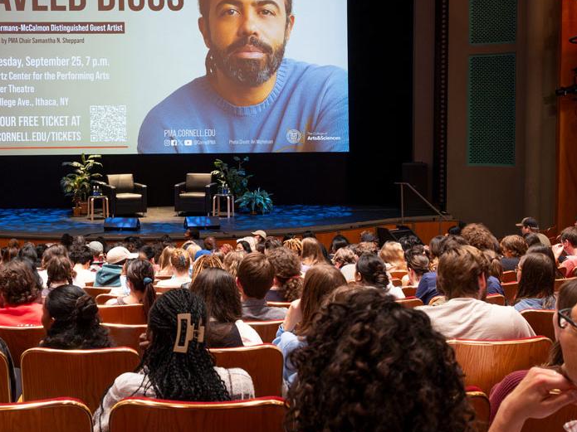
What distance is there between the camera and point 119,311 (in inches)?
173

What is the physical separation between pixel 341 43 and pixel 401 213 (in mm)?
3086

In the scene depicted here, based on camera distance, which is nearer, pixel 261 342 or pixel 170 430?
pixel 170 430

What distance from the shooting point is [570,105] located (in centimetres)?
1296

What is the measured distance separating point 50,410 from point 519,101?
1201 cm

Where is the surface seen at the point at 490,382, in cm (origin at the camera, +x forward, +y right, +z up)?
(319, 73, -61)

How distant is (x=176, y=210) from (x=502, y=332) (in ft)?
34.5

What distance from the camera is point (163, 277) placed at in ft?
21.3

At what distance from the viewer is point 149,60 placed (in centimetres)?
1361

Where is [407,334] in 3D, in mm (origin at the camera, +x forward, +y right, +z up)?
(1382, 187, -189)

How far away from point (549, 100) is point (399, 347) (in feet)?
40.6

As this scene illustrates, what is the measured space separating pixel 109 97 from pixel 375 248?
748 cm

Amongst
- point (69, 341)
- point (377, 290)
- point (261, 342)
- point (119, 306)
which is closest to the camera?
point (377, 290)

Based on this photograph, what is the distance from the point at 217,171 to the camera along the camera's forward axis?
44.2 feet

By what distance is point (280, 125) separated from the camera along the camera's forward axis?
14.1 meters

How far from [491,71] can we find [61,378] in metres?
11.5

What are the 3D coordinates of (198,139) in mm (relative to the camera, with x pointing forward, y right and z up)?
(13920, -1511, 1273)

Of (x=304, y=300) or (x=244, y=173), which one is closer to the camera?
(x=304, y=300)

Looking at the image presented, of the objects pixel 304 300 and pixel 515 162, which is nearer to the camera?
pixel 304 300

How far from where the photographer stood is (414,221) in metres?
13.0

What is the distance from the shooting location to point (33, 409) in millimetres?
2190

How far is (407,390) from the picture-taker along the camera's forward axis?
1.34 meters

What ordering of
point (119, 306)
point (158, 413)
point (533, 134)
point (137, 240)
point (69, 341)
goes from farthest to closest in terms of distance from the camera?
point (533, 134)
point (137, 240)
point (119, 306)
point (69, 341)
point (158, 413)
